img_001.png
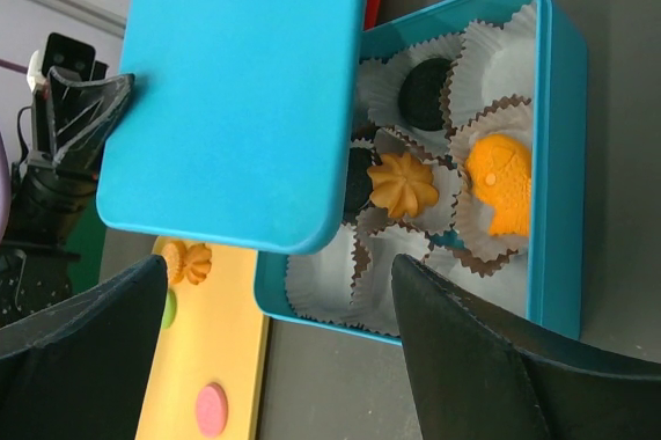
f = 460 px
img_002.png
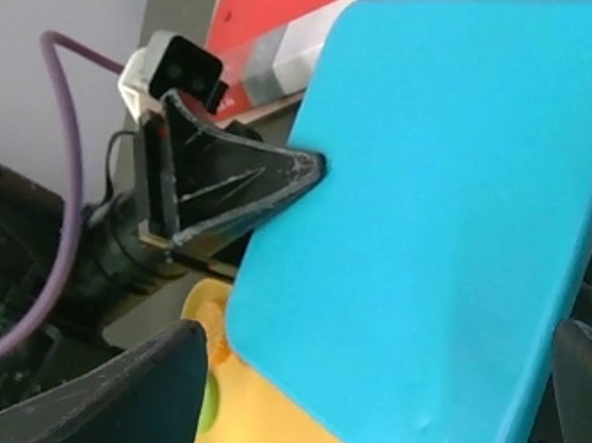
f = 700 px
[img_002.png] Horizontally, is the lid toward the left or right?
right
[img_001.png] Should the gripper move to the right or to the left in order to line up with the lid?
left
